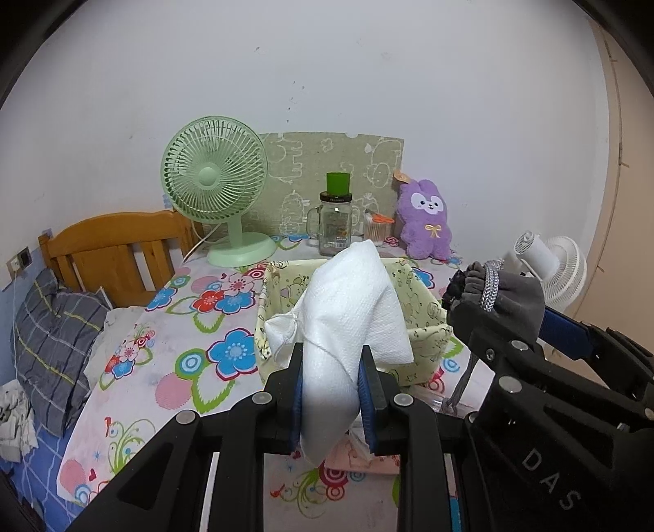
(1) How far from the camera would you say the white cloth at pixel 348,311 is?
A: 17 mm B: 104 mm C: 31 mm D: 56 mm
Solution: B: 104 mm
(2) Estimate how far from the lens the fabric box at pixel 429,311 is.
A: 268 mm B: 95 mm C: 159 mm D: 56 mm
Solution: A: 268 mm
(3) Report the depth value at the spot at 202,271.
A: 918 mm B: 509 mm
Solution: B: 509 mm
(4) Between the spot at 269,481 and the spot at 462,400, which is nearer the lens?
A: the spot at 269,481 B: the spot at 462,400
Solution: A: the spot at 269,481
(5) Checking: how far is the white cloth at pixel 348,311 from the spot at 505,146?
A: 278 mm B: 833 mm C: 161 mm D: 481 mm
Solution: B: 833 mm
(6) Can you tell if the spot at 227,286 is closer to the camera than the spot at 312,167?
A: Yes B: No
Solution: A: Yes
